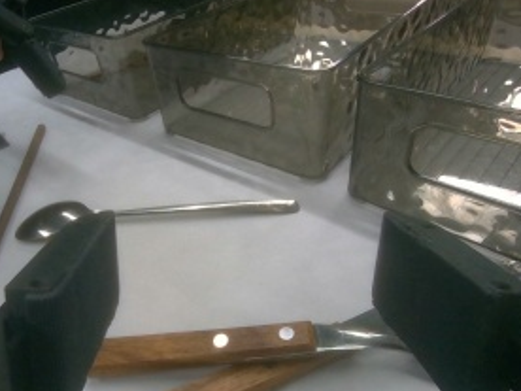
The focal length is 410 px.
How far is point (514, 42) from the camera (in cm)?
36.4
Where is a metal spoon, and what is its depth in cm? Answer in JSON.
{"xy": [44, 223], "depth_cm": 27.3}
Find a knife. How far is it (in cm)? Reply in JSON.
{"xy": [250, 344], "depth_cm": 16.3}
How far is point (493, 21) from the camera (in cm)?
36.5
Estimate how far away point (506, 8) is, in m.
0.353
